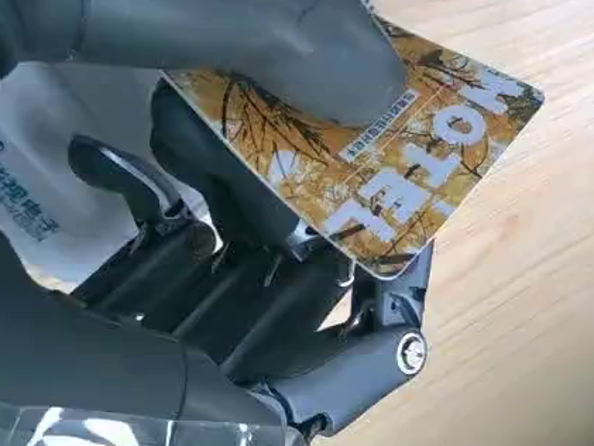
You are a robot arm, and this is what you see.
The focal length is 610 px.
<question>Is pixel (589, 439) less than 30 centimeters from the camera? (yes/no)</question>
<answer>no</answer>
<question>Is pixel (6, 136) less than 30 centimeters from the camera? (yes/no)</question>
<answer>yes</answer>
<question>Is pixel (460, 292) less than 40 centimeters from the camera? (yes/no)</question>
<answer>yes</answer>
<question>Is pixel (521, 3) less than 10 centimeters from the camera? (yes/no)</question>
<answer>no</answer>
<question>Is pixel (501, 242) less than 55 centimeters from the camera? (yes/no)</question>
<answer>yes</answer>
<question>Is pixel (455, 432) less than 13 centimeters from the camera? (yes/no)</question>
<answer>no</answer>
